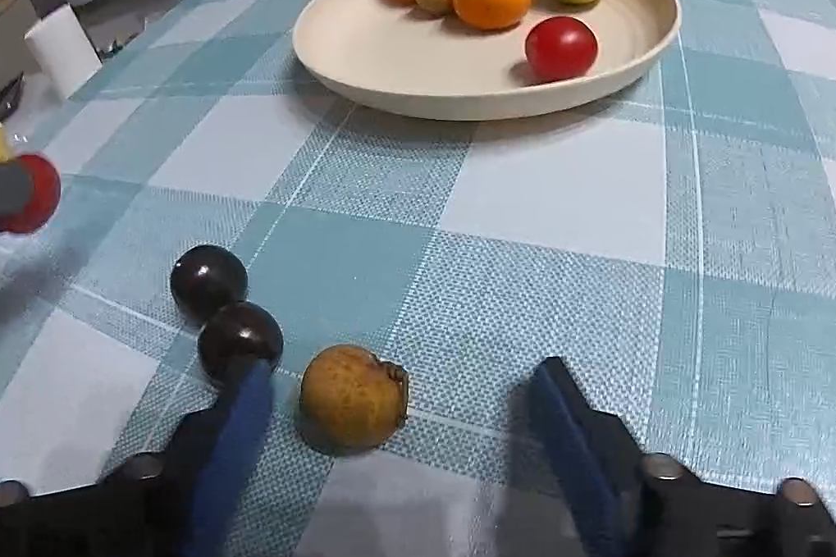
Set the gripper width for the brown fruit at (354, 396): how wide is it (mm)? ~28 mm
